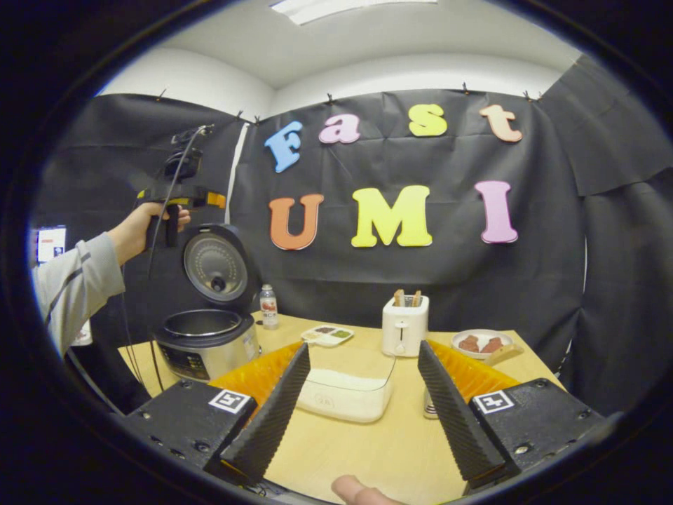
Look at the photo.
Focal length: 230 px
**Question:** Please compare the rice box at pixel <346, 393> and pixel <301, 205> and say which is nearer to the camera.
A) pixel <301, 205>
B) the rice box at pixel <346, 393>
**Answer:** B

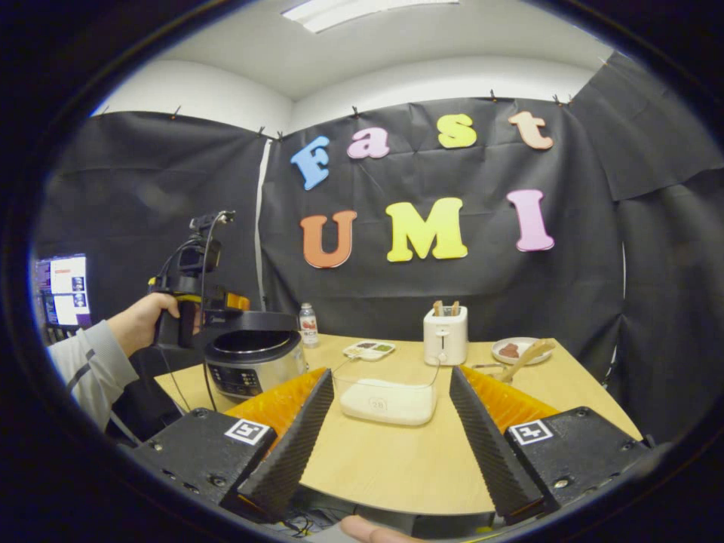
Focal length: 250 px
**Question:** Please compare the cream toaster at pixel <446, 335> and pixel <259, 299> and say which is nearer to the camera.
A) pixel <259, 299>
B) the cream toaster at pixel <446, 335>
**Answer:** B

